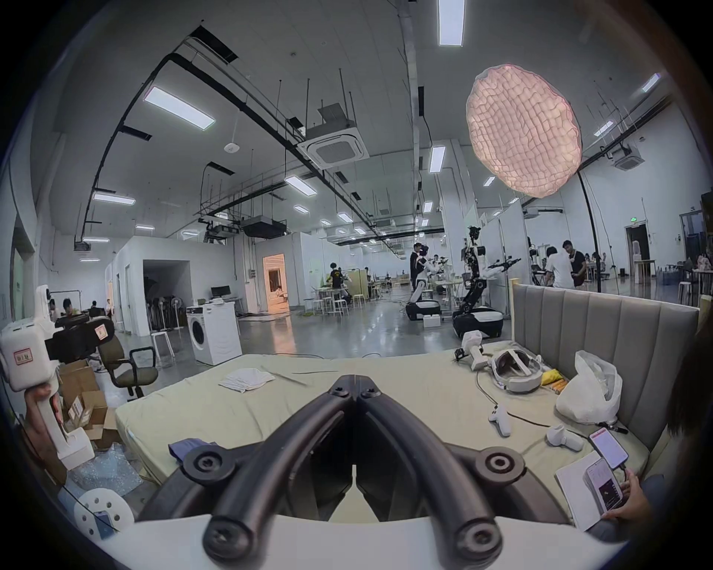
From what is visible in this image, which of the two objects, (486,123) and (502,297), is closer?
(486,123)

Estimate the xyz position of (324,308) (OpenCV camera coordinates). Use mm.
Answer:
(-1020, 754, 6642)

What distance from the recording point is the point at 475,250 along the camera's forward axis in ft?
8.08

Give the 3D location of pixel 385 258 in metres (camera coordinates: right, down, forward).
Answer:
(1.076, -1.013, 7.759)

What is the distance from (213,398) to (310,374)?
539 millimetres

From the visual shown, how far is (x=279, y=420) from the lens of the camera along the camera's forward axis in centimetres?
64.9

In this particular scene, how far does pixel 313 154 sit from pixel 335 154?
0.41 metres

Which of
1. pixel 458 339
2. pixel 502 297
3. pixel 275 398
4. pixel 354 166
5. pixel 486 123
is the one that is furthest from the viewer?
pixel 354 166

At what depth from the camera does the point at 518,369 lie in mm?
701

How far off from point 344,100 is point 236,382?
18.420 feet

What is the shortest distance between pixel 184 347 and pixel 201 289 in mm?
3592

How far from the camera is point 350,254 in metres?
7.89

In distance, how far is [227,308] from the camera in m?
2.67

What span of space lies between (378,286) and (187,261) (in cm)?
697.3

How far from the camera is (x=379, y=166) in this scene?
6.86m

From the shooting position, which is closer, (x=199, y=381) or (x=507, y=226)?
(x=199, y=381)

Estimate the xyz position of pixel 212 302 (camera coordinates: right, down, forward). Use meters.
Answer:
(-1.963, 0.242, 2.447)

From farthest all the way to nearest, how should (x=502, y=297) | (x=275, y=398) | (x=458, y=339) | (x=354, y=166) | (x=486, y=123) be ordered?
(x=354, y=166), (x=502, y=297), (x=458, y=339), (x=486, y=123), (x=275, y=398)

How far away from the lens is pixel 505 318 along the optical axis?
10.003 ft

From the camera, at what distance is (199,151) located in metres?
4.12

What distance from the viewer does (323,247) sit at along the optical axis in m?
8.00

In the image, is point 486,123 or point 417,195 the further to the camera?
point 417,195

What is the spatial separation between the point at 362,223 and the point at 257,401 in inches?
305.34
